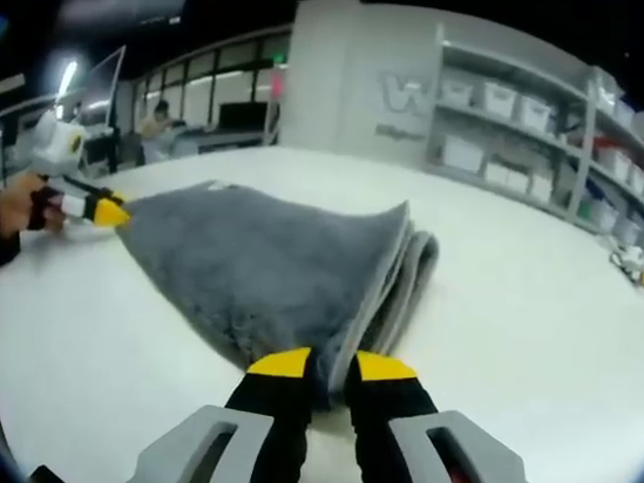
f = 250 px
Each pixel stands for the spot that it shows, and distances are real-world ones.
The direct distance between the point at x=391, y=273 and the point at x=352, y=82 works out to 2.88 metres.
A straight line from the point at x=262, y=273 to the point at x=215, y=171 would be 0.48 metres long.
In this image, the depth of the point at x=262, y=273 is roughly 0.16 metres.
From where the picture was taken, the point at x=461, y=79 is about 1.85 metres away.
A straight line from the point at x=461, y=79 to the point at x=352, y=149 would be 1.49 metres long.
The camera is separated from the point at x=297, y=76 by 2.42 metres.
